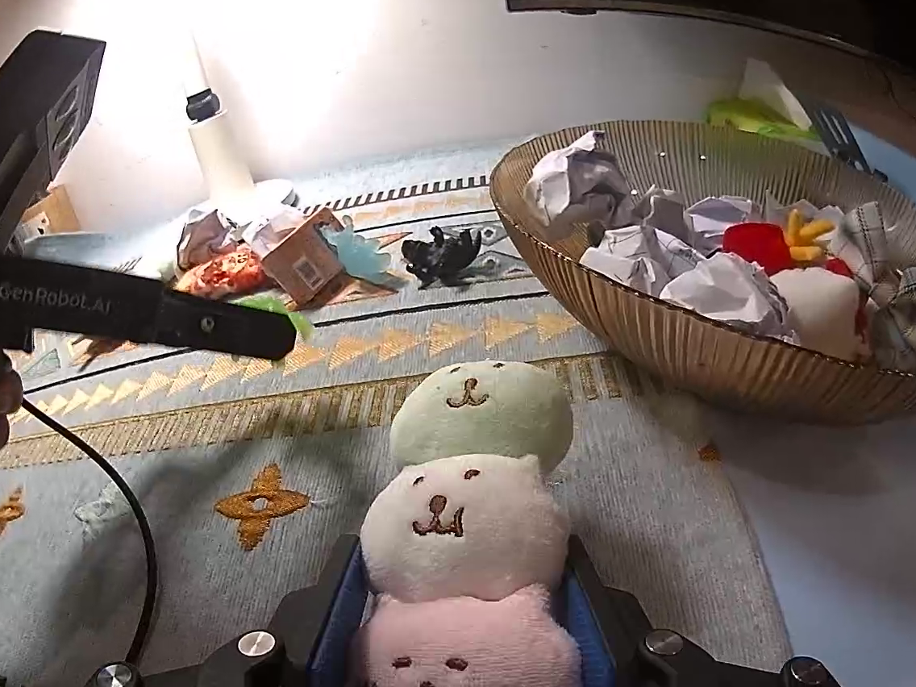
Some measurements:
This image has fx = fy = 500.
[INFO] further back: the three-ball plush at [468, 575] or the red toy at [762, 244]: red toy
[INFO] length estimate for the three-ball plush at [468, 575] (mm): 48
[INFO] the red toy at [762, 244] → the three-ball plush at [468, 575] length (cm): 19.8
